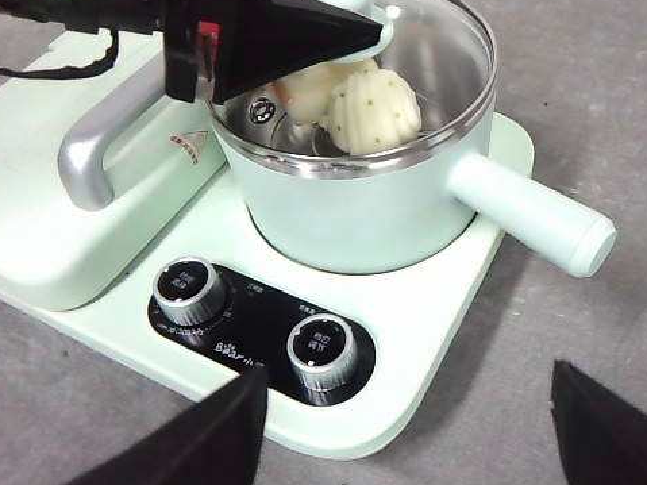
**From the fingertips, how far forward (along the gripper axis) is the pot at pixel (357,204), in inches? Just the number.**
7

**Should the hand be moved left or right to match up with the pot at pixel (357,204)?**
left

